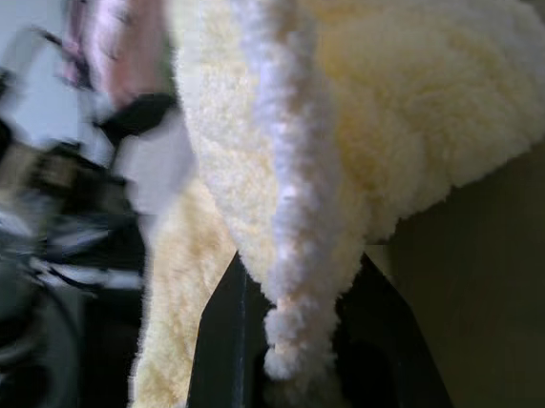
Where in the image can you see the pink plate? I don't see the pink plate anywhere in the frame.
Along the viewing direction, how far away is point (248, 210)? ~6.3cm.
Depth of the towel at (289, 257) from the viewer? ~5.8cm.
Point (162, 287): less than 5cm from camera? No.
